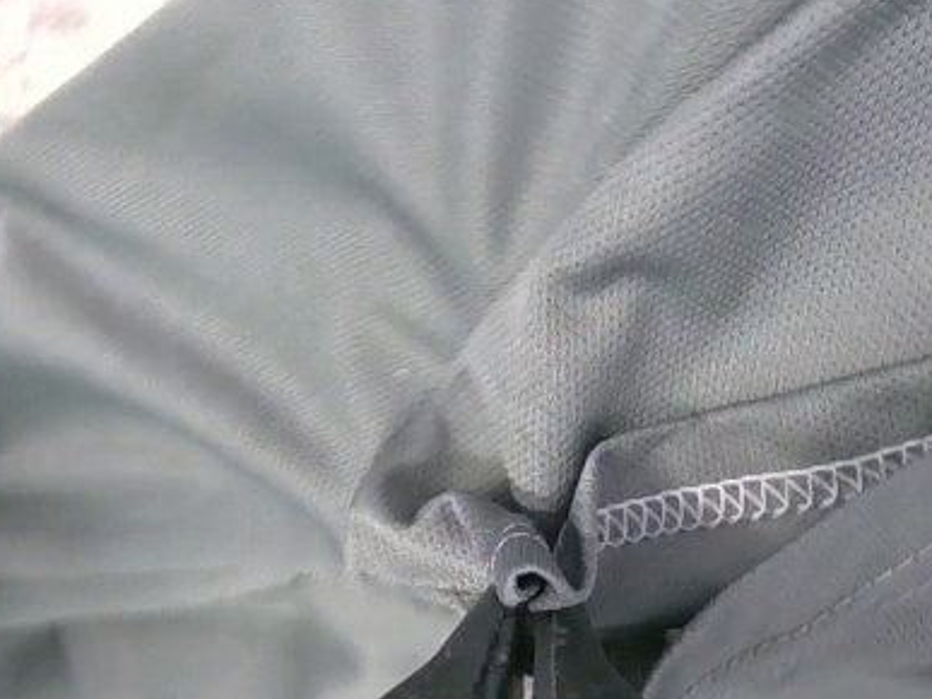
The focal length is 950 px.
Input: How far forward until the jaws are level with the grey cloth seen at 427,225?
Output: 5.9 cm
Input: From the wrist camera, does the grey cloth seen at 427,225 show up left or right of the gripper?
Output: left
